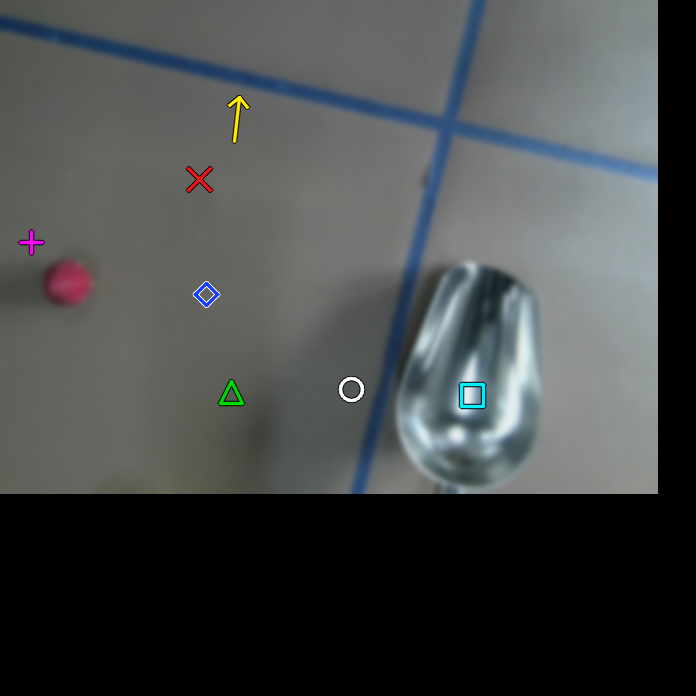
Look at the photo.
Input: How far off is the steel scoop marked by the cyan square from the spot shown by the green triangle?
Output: 174 millimetres
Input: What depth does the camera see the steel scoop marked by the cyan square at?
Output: 332 millimetres
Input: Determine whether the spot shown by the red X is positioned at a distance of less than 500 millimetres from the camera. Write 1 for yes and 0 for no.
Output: 1
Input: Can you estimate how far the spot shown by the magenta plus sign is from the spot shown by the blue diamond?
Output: 133 millimetres
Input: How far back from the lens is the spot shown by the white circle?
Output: 355 millimetres
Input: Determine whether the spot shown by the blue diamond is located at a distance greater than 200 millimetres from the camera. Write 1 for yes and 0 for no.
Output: 1
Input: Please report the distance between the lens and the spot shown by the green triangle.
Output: 355 millimetres
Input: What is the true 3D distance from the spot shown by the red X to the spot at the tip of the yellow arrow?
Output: 65 millimetres
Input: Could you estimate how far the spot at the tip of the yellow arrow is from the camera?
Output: 340 millimetres
